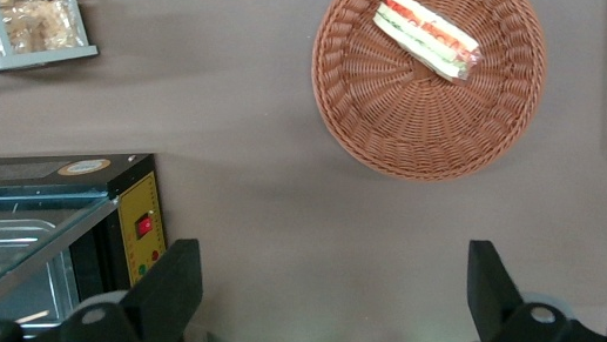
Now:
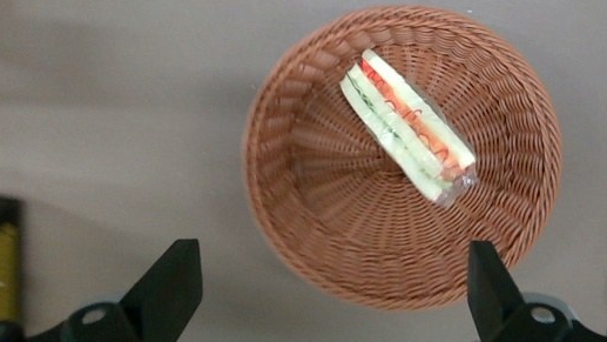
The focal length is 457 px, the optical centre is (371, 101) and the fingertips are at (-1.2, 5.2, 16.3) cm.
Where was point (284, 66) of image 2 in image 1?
[332, 11]
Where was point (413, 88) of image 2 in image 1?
[427, 8]
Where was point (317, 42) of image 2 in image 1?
out of view
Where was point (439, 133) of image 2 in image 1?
[450, 32]
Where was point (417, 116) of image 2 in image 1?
[433, 25]
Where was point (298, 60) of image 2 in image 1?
[341, 6]
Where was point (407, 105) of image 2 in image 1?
[425, 19]
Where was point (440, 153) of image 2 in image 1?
[453, 45]
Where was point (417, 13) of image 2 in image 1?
out of view
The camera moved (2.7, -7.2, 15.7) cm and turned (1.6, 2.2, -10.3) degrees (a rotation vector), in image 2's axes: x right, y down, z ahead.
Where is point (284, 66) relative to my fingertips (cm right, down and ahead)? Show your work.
Match in image 1: (332, 11)
Lens distortion: small
Corrected for the turn = (332, 11) rotated by (-1.6, -2.2, 10.3) degrees = (330, 17)
Shift in y = 17 - 66 = -49 px
Pixels from centre = 17 - 101 = -84 px
Depth = (focal length · move down - pixels from centre · move ahead) / shift = (457 · (-7.2) - (-84) · 15.7) / (-49) = (-3290.4 - (-1318.8)) / (-49) = -1971.6 / (-49) = 40.2 cm
Right of the camera = (x - centre x) · depth / focal length = (284 - 371) · 40.2 / 457 = -7.7 cm
Down from the camera = (y - centre y) · depth / focal length = (66 - 101) · 40.2 / 457 = -3.1 cm
Offset = (right, down, depth) - fingertips = (-7.7, -3.1, 40.2) - (-1.2, 5.2, 16.3) = (-6.5, -8.3, 23.9) cm
Between the fingers? no
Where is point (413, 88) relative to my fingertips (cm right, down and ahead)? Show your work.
Match in image 1: (427, 8)
Lens distortion: small
Corrected for the turn = (427, 8) rotated by (-1.6, -2.2, 10.3) degrees = (424, 31)
Shift in y = 31 - 88 = -57 px
Pixels from centre = 31 - 101 = -70 px
Depth = (focal length · move down - pixels from centre · move ahead) / shift = (457 · (-7.2) - (-70) · 15.7) / (-57) = (-3290.4 - (-1099)) / (-57) = -2191.4 / (-57) = 38.4 cm
Right of the camera = (x - centre x) · depth / focal length = (413 - 371) · 38.4 / 457 = 3.5 cm
Down from the camera = (y - centre y) · depth / focal length = (88 - 101) · 38.4 / 457 = -1.1 cm
Offset = (right, down, depth) - fingertips = (3.5, -1.1, 38.4) - (-1.2, 5.2, 16.3) = (4.7, -6.3, 22.1) cm
Between the fingers? no
